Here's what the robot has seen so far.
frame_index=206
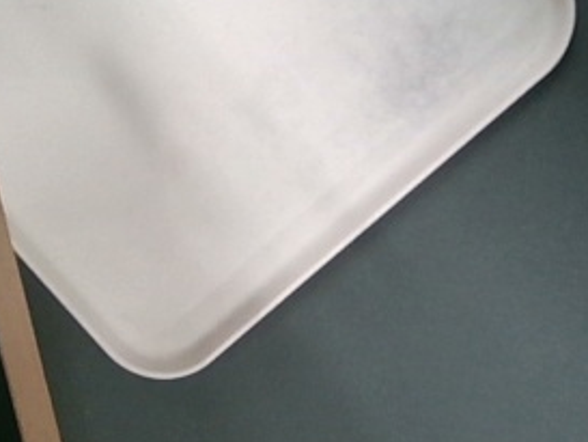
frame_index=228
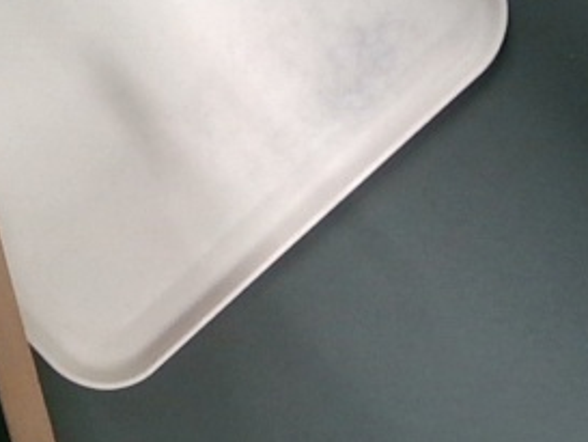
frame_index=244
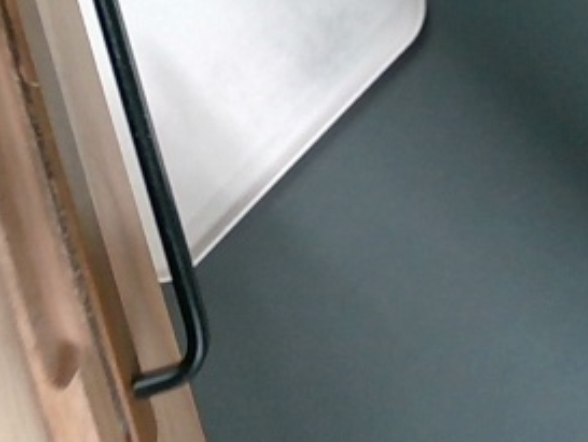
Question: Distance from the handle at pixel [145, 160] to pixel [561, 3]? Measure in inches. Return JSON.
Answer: {"estimate_in": 13.5}

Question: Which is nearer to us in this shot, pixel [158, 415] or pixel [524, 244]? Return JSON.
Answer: {"estimate": "pixel [158, 415]"}

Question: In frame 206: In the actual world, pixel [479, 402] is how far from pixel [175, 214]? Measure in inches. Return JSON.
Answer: {"estimate_in": 6.6}

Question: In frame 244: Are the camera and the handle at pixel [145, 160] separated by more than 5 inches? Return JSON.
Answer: {"estimate": true}

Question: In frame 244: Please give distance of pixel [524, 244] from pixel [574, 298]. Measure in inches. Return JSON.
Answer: {"estimate_in": 1.9}

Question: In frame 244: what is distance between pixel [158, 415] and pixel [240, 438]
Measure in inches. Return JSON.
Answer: {"estimate_in": 9.7}

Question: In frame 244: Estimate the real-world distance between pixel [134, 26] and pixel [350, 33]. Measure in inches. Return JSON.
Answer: {"estimate_in": 5.5}

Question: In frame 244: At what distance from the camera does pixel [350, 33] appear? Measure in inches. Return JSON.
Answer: {"estimate_in": 20.9}

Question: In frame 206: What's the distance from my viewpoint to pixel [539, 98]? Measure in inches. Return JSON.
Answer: {"estimate_in": 14.5}

